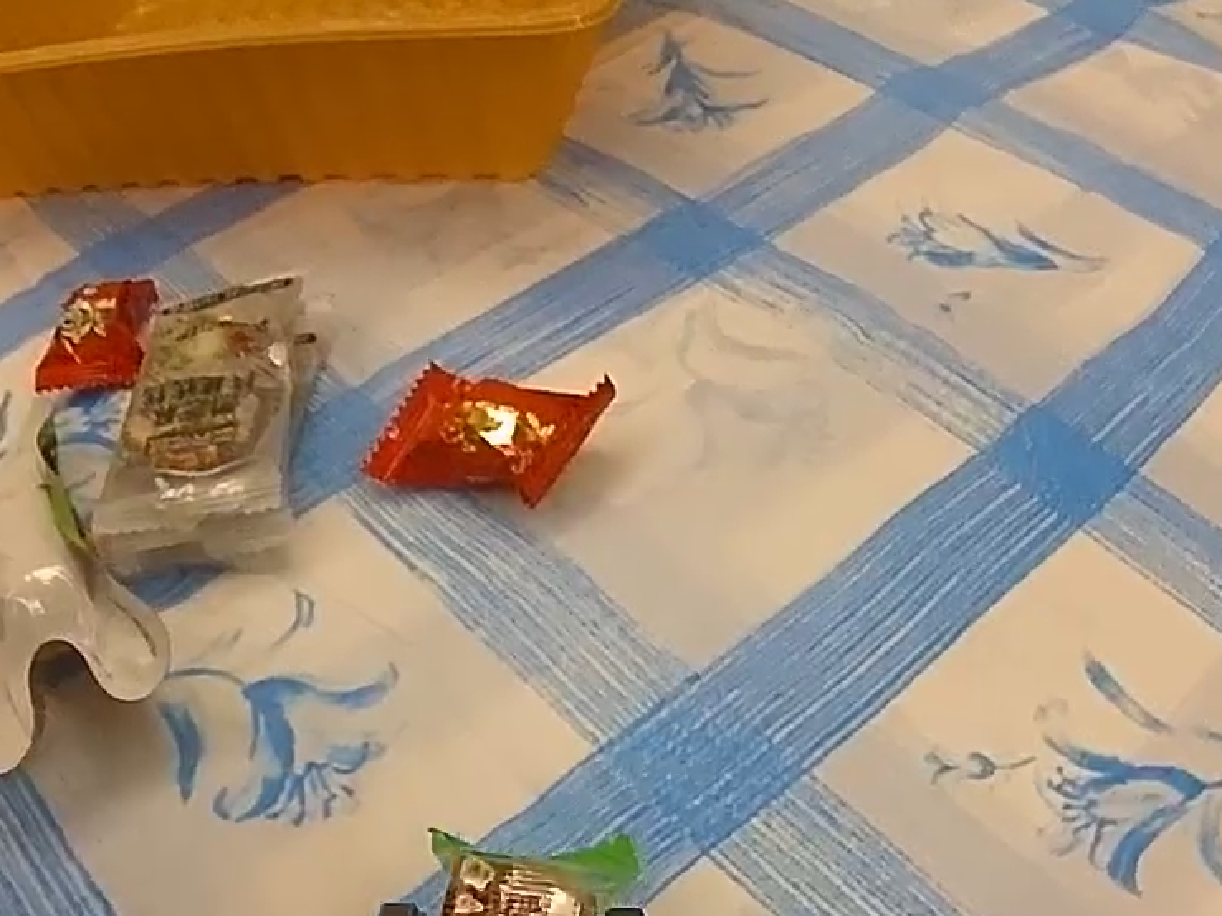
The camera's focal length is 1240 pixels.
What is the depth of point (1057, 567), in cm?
23.7
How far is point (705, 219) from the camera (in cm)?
32.3
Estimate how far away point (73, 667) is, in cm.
25.4
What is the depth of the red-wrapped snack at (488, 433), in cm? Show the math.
Actual span ≈ 2.3 cm
Opposite edges: (485, 486), (493, 379)
Span in the image = √((493 - 485)² + (486 - 379)²) = 107 px
Depth = focal length · actual span / span in the image = 1240 · 2.3 / 107 = 26.7 cm
